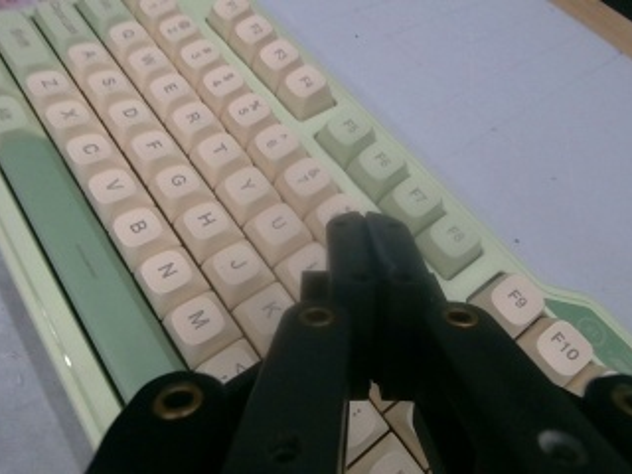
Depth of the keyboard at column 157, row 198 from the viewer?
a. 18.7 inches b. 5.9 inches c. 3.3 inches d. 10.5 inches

b

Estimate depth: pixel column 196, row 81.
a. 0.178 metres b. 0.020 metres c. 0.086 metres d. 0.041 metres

a

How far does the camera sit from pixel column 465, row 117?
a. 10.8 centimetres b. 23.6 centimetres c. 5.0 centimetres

b

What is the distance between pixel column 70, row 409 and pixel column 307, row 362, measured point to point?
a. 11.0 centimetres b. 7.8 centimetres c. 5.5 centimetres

a

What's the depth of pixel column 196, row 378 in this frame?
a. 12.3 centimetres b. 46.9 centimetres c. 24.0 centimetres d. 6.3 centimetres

d

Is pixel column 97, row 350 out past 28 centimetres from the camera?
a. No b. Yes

a

